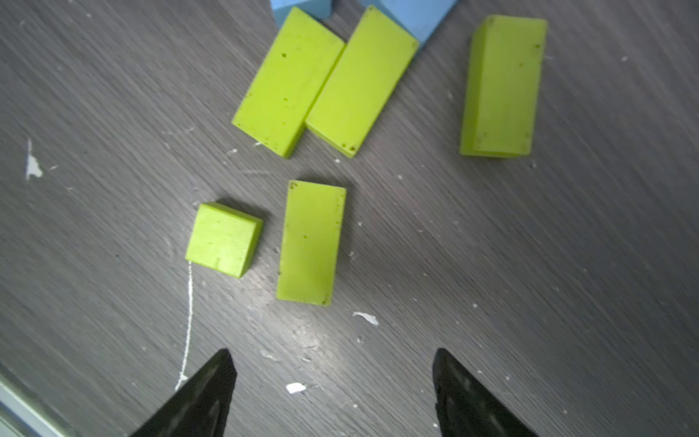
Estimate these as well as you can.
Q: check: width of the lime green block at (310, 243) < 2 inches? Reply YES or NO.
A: YES
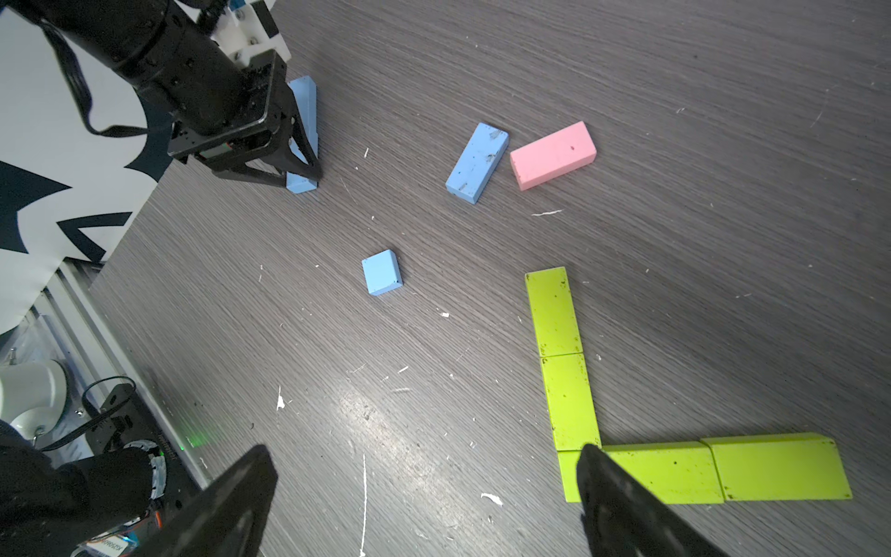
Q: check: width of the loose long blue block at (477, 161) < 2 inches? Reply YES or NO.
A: YES
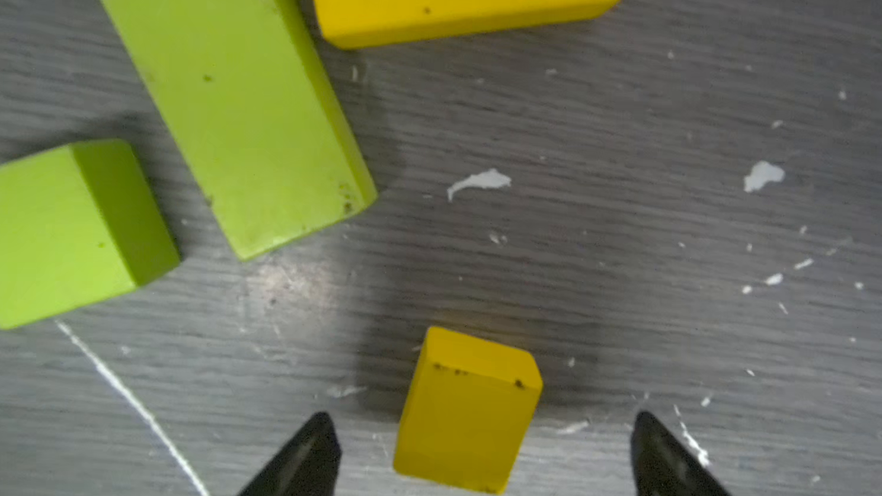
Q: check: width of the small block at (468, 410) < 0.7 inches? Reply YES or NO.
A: NO
